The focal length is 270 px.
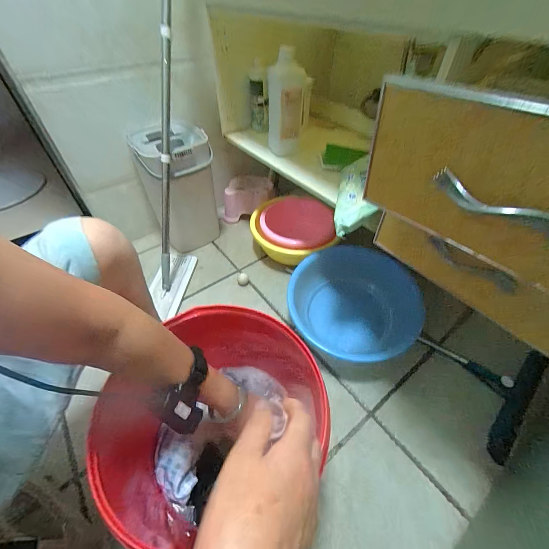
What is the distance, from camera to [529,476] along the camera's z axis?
59.6cm

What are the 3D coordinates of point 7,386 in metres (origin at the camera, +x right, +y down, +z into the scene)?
(-0.341, 0.143, 0.351)

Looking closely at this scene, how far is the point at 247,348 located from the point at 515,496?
673 millimetres

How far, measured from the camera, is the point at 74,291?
26.1 cm

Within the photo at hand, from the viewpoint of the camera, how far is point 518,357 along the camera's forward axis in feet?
2.371

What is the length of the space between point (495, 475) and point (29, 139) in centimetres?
162.6

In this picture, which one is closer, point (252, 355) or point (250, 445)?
point (250, 445)

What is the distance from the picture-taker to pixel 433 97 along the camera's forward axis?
27.8 cm

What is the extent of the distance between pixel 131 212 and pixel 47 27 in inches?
20.10

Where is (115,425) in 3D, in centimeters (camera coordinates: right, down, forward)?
(-28.6, 27.2, 49.3)

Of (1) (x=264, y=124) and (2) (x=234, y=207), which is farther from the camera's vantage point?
(2) (x=234, y=207)

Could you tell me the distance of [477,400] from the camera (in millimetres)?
734

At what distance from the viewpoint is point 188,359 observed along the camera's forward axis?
35.4 cm

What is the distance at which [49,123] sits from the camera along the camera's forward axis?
841 mm

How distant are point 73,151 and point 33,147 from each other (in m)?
0.166

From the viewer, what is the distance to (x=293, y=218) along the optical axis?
1.112 metres

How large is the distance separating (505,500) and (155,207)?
1236mm

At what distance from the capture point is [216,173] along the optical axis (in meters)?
1.118

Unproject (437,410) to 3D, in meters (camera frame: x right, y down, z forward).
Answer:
(0.450, 0.376, 0.759)

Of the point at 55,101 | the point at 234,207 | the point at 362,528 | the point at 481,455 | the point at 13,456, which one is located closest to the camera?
the point at 13,456

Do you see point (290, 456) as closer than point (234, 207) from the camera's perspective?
Yes

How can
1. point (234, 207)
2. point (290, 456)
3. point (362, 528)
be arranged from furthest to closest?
1. point (234, 207)
2. point (362, 528)
3. point (290, 456)

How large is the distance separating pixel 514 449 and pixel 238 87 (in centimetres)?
119.7
